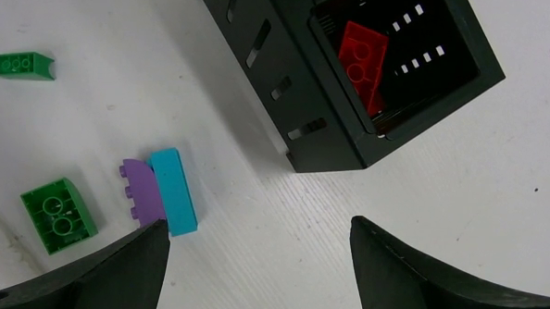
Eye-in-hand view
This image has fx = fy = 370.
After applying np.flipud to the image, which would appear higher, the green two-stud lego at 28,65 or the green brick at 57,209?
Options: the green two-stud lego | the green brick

the green brick

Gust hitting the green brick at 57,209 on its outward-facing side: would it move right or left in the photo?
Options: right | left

right

